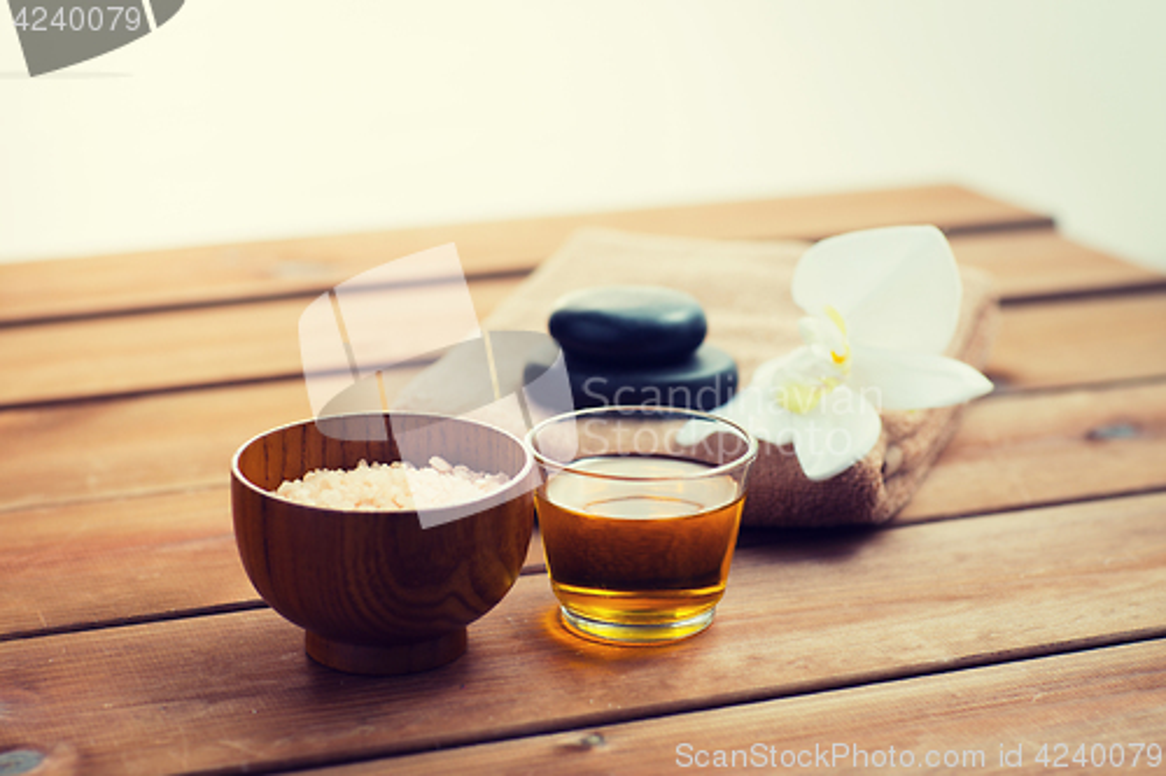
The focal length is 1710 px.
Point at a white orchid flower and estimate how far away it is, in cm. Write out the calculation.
Location: (861, 348)
Edge pixels: (787, 443), (943, 236)
Size in pixels = √((943 - 787)² + (443 - 236)²) = 259 px
Real size ≈ 10.8 cm
Depth = focal length · real size / size in pixels = 1710 · 10.8 / 259 = 71.3 cm
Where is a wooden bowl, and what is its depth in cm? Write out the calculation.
Location: (381, 551)
Edge pixels: (236, 532), (525, 548)
Size in pixels = √((525 - 236)² + (548 - 532)²) = 289 px
Real size ≈ 9.7 cm
Depth = focal length · real size / size in pixels = 1710 · 9.7 / 289 = 57.4 cm
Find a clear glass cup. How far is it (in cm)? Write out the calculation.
Location: (640, 518)
Edge pixels: (630, 642), (647, 408)
Size in pixels = √((647 - 630)² + (642 - 408)²) = 235 px
Real size ≈ 8.4 cm
Depth = focal length · real size / size in pixels = 1710 · 8.4 / 235 = 61.1 cm
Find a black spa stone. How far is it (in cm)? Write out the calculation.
Location: (647, 383)
Edge pixels: (525, 378), (735, 383)
Size in pixels = √((735 - 525)² + (383 - 378)²) = 210 px
Real size ≈ 9.0 cm
Depth = focal length · real size / size in pixels = 1710 · 9.0 / 210 = 73.3 cm
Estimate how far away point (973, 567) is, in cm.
66.9
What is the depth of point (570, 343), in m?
0.742
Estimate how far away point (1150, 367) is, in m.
0.897
